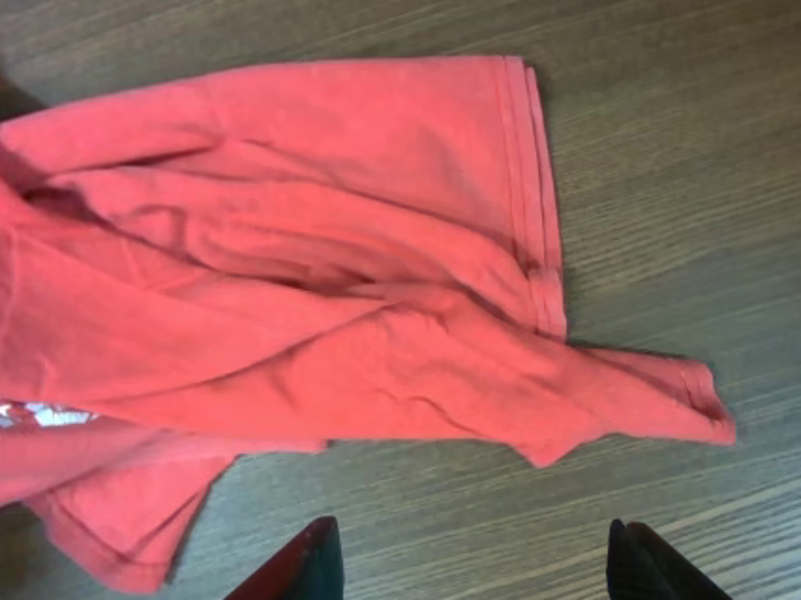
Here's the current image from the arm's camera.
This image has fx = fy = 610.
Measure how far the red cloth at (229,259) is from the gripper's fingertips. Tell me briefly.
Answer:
26.3 centimetres in a straight line.
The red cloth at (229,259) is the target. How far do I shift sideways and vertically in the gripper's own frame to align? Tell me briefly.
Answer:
It's 13.5 centimetres to the left and 2.8 centimetres down.
